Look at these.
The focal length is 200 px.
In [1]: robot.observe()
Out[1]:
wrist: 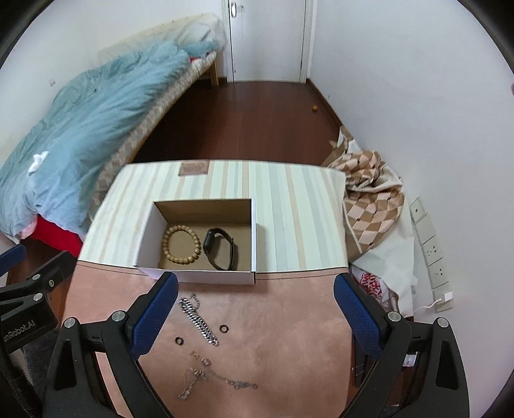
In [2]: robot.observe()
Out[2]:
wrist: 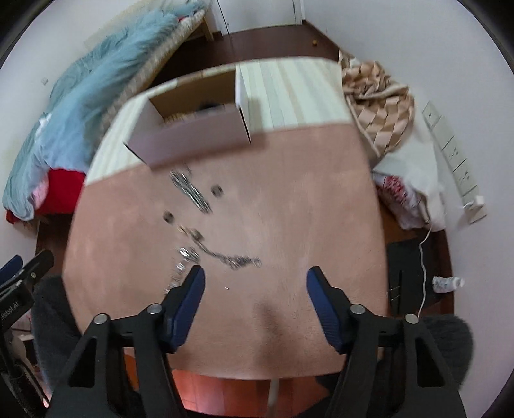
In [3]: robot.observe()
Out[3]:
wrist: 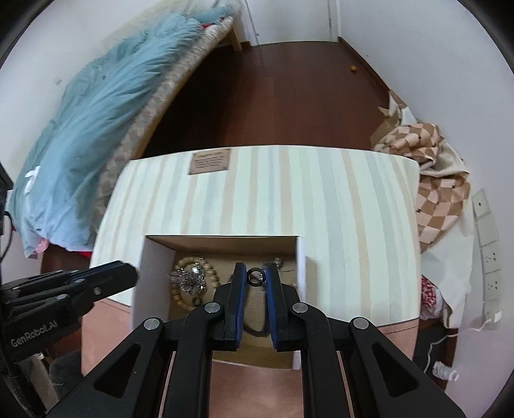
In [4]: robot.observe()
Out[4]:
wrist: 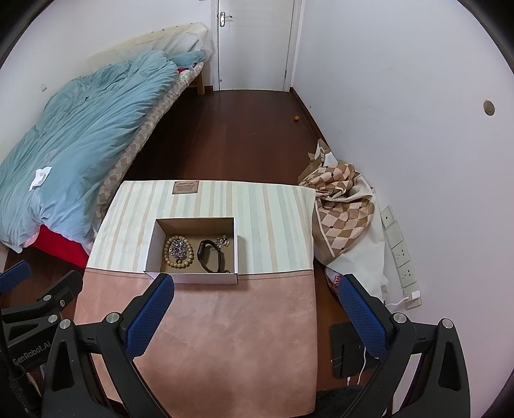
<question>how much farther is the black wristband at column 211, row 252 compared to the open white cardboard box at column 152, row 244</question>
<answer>about 2.4 inches</answer>
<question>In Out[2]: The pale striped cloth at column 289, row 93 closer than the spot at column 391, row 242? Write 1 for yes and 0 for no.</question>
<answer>1</answer>
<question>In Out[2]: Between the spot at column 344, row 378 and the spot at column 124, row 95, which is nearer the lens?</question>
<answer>the spot at column 344, row 378</answer>
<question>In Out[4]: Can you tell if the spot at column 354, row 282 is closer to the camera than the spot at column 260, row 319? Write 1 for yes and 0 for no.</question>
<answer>1</answer>
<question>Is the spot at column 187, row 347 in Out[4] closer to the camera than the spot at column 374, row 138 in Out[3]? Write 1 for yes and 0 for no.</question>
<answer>1</answer>
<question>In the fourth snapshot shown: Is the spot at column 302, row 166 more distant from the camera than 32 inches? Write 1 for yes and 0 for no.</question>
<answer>1</answer>
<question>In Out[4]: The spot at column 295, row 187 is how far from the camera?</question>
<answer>about 21.7 inches</answer>
